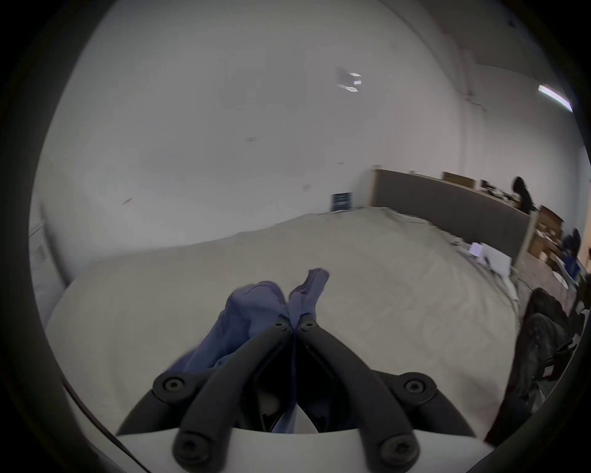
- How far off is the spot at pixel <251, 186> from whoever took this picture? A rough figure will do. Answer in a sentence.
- The spot at pixel <251, 186> sits about 86cm away.
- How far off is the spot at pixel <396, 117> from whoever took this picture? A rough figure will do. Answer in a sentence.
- The spot at pixel <396, 117> sits about 120cm away.
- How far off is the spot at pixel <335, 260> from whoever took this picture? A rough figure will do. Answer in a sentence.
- The spot at pixel <335, 260> sits about 64cm away.
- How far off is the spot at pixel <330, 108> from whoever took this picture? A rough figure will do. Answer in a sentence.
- The spot at pixel <330, 108> sits about 90cm away.
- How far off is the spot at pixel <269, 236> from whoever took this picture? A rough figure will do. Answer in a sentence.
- The spot at pixel <269, 236> sits about 83cm away.
